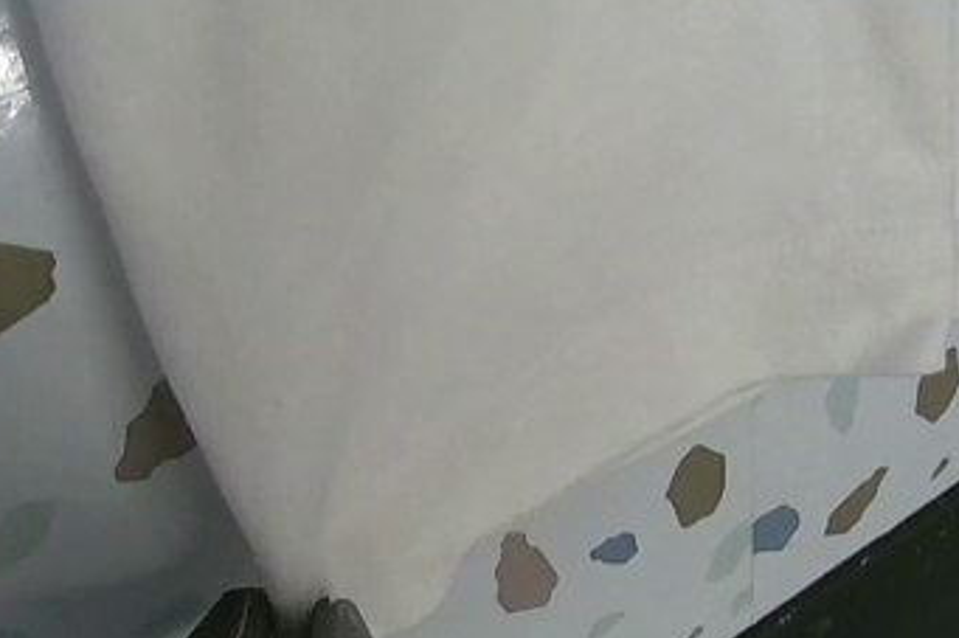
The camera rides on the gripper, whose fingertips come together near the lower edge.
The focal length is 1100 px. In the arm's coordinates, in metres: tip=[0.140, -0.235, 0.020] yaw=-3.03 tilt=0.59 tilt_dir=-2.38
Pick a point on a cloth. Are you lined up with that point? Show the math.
Cloth: pixel (546, 99)
Where the gripper would land: (247, 559)
Offset right in the image ≈ 0.043 m
Offset up in the image ≈ 0.062 m
Image right, in the arm's axes = (cos(yaw), sin(yaw)) = (cos(-3.03), sin(-3.03)) = (-0.994, -0.111)
Image up, in the arm's axes = (-sin(yaw), cos(yaw)) = (0.111, -0.994)
Move = offset right · image right + offset up · image up = 0.043 · (-0.994, -0.111) + 0.062 · (0.111, -0.994) = (-0.036, -0.066) m
Goal = tip + move = (0.140, -0.235) + (-0.036, -0.066) = (0.104, -0.301) m
Distance to move = √((-0.036)² + (-0.066)²) = 0.075 m
Lined up (within 0.02 m)? 0.075 ≥ 0.02, so no
